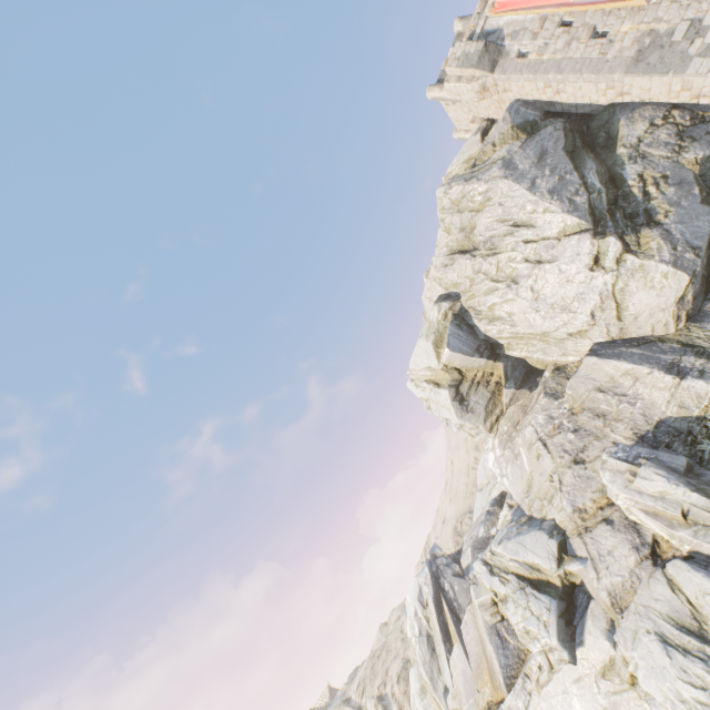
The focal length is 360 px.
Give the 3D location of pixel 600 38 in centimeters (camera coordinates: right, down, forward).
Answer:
(1250, -1612, 1806)

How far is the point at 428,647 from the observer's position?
2056cm

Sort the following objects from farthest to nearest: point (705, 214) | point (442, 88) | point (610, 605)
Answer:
point (442, 88) → point (705, 214) → point (610, 605)

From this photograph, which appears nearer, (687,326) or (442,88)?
(687,326)

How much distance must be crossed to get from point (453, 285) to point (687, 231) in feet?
39.0

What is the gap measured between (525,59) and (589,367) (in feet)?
54.2

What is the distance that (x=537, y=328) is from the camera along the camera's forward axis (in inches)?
739

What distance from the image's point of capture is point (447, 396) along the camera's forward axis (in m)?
24.2

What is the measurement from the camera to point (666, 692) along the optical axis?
9.55 metres

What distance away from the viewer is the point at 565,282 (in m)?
17.1

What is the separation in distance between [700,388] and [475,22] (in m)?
22.6

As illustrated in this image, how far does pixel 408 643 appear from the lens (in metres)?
32.0

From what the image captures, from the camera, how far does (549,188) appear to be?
57.4ft

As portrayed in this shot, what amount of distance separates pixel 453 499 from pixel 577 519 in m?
43.2

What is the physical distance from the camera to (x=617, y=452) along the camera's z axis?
13.2 metres

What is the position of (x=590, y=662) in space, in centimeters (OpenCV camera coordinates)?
(825, 1078, 1243)

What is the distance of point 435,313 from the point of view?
79.9ft

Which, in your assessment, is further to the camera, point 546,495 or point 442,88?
point 442,88

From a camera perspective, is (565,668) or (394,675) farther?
(394,675)

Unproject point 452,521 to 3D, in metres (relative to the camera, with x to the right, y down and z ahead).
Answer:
(13.11, 22.55, 47.94)

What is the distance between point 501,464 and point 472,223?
1473cm

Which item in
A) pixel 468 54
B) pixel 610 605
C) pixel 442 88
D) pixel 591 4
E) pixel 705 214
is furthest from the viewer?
pixel 442 88

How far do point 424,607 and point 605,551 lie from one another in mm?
13153
